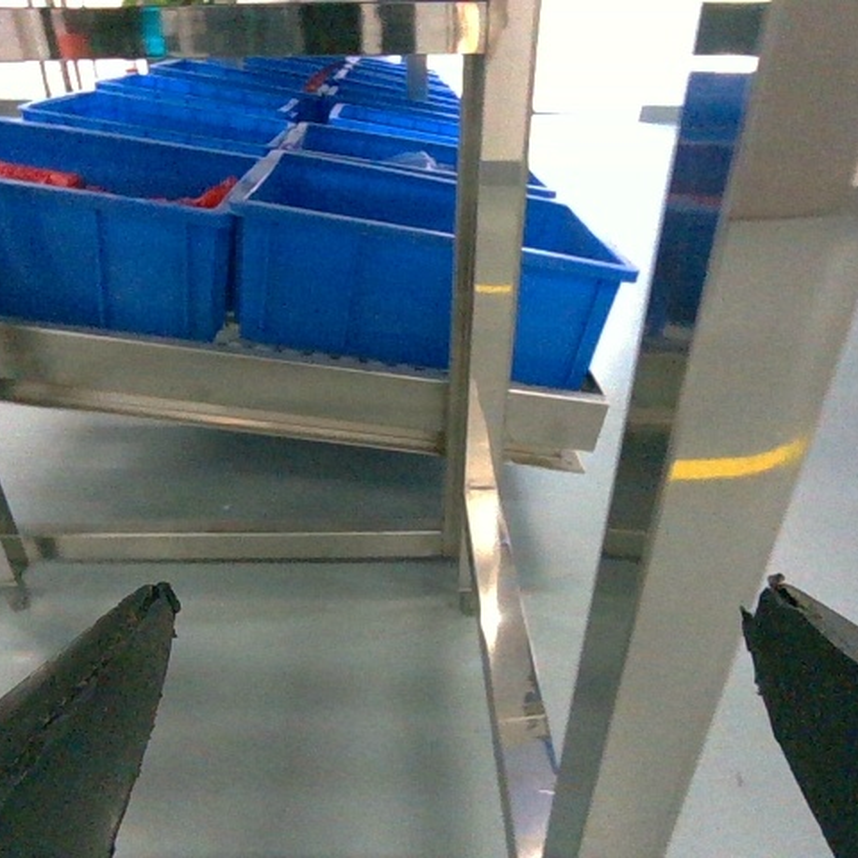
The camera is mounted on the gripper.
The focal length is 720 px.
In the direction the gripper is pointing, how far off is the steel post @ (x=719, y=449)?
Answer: 0.086 metres.
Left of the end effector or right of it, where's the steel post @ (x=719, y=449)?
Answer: Right.
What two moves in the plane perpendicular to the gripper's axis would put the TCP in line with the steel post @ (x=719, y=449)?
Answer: Right 0.075 metres, down 0.023 metres.
